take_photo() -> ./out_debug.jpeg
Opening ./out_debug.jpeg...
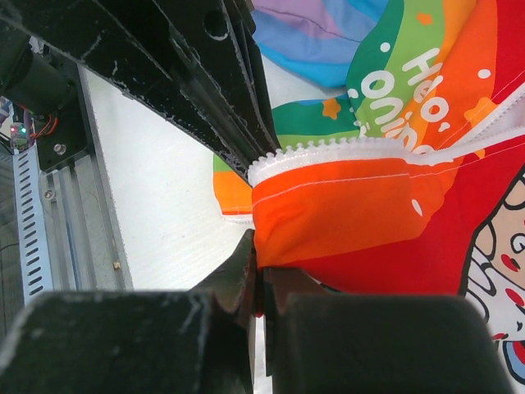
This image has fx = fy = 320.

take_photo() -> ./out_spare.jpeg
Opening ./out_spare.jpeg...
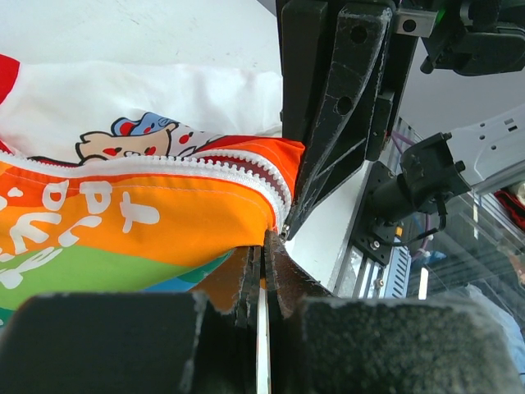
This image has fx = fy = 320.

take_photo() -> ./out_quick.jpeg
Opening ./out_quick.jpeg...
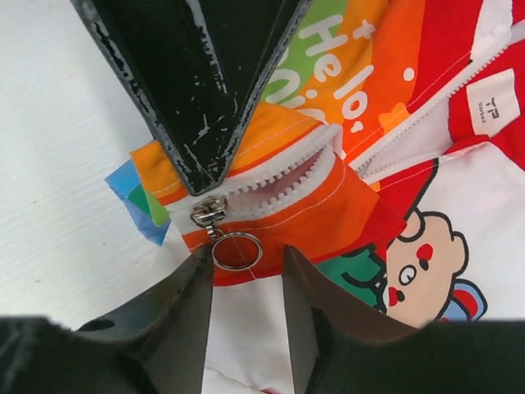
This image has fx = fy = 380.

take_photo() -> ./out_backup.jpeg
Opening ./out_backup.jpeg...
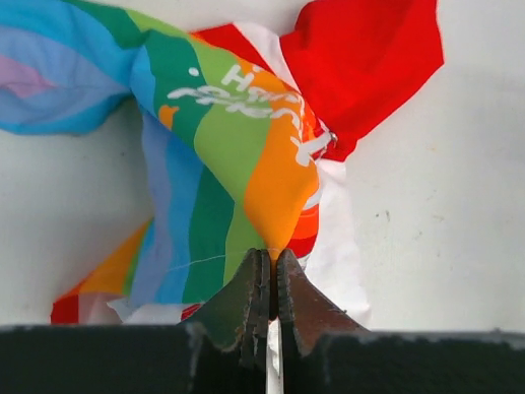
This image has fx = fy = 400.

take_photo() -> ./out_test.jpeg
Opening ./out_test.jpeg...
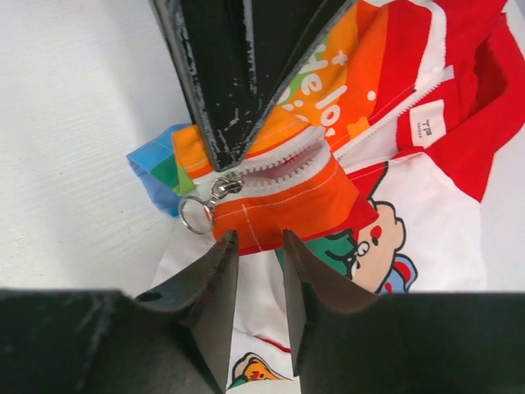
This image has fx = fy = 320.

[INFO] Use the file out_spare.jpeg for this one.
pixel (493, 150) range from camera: 373 mm.
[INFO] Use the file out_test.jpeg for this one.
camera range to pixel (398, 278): 281 mm.
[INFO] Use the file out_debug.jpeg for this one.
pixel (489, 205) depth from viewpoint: 206 mm.
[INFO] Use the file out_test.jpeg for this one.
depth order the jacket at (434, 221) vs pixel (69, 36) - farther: The jacket at (434, 221).
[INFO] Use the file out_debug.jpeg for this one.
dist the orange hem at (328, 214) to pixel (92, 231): 311 mm.
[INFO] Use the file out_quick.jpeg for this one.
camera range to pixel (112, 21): 86 mm.
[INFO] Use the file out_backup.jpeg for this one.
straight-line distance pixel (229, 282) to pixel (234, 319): 24 mm.
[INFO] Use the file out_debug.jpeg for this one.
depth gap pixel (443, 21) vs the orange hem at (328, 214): 149 mm.
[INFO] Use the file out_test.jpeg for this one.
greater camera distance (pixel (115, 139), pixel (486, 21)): Pixel (486, 21).
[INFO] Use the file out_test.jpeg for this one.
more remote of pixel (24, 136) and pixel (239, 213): Pixel (24, 136).
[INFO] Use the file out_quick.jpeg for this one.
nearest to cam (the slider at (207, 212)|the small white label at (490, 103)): The slider.
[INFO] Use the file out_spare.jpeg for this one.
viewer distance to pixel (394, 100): 189 mm.
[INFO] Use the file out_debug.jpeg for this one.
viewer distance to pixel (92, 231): 339 mm.
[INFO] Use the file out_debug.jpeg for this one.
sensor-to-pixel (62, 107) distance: 396 mm.
